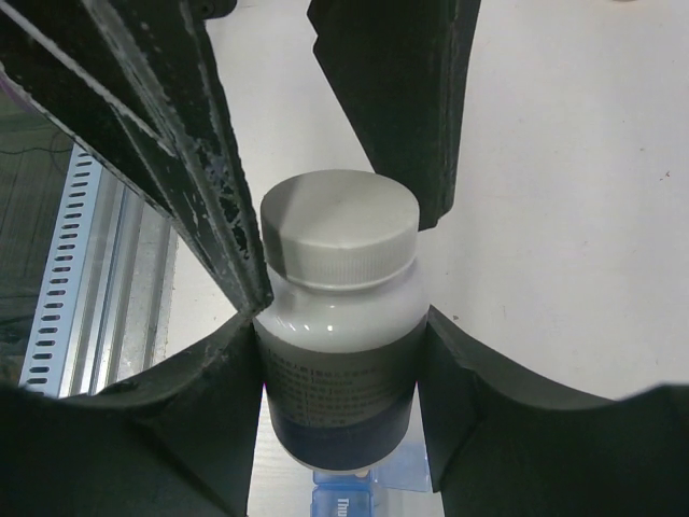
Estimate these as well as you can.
- camera depth of the surface at (643, 168): 33.6 centimetres
- the surface at (445, 334)-to-surface at (111, 266) depth gap: 25.9 centimetres
- deeper of the surface at (248, 30) and the surface at (664, 81): The surface at (248, 30)
